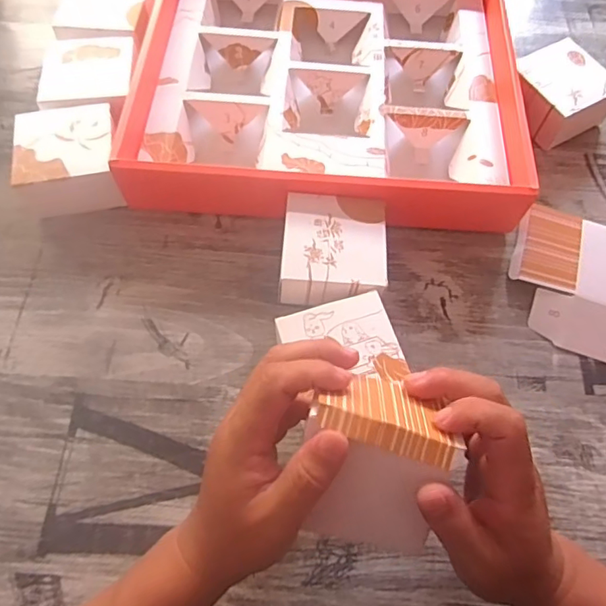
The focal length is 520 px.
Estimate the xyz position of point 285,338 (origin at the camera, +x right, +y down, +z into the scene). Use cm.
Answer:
(-1.3, 2.5, 40.2)

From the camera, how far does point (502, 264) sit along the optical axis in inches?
19.10

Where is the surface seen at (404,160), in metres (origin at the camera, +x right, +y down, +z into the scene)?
(0.105, -0.149, 0.527)

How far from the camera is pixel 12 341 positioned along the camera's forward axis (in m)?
0.449

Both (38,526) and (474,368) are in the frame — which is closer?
(38,526)

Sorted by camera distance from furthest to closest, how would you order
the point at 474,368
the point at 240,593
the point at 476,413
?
the point at 474,368 > the point at 240,593 > the point at 476,413

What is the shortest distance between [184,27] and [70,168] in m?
0.220

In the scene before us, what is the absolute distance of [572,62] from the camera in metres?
0.525

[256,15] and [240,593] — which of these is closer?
[240,593]

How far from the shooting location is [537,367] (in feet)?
1.480

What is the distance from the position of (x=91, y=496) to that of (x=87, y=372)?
0.096 meters

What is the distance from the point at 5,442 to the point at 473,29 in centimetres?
61.3

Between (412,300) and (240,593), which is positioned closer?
(240,593)

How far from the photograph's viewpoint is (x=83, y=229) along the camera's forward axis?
1.614ft

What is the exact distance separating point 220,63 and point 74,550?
48.1 centimetres

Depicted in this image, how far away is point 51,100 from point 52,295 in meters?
0.191

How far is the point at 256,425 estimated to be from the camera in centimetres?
29.0

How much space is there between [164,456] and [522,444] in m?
0.264

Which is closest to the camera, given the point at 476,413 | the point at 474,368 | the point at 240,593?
the point at 476,413

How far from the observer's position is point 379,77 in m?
0.523

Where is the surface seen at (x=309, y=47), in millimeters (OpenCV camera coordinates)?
(9, -301, 589)

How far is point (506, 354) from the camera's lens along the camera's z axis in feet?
1.492

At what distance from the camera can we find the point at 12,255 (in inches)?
19.01
